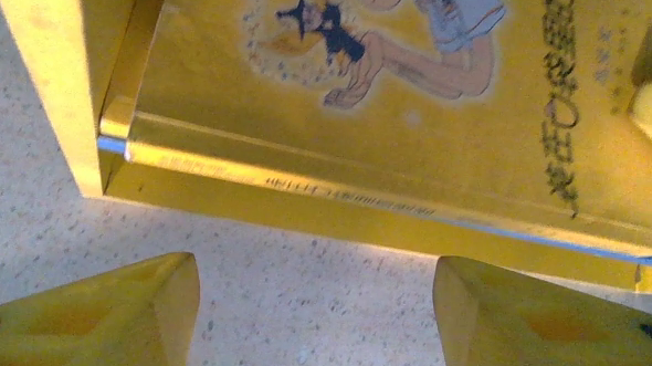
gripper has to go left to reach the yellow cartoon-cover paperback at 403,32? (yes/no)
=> no
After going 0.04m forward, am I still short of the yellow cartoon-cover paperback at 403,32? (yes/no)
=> yes
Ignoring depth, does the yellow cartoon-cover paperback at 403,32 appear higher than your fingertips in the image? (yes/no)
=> yes
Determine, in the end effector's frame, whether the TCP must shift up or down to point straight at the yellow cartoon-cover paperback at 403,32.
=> up
